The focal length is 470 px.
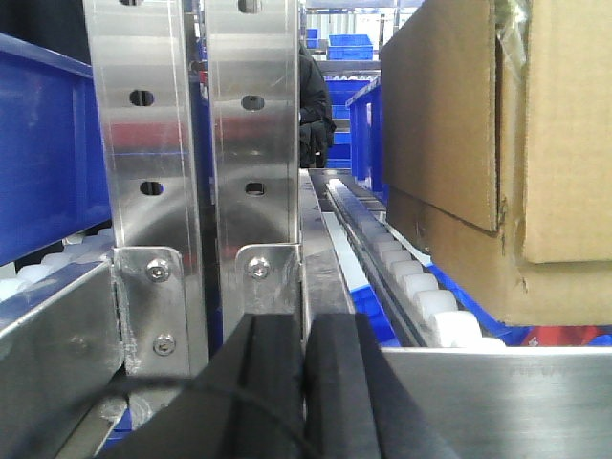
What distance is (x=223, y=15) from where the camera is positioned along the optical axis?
24.3 centimetres

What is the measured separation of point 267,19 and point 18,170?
0.900 ft

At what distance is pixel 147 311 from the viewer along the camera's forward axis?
28.9 centimetres

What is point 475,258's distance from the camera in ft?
0.963

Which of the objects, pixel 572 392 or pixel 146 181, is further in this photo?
pixel 146 181

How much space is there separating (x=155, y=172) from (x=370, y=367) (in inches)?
8.24

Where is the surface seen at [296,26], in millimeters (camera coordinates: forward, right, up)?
(243, 2, 95)

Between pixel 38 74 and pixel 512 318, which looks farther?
pixel 38 74

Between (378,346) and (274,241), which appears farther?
(274,241)

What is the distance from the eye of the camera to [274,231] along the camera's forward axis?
11.20 inches

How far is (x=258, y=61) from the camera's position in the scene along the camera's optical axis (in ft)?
0.806

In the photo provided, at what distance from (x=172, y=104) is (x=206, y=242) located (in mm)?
83

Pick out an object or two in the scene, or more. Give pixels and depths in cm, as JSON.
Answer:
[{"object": "carton", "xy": [450, 115], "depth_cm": 30.7}]

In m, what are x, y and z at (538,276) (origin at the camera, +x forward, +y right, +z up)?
(0.256, 0.132, -0.035)

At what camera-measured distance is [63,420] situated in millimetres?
237

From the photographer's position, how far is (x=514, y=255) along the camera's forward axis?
0.252 meters

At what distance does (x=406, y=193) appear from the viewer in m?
0.464

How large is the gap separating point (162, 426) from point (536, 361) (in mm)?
165
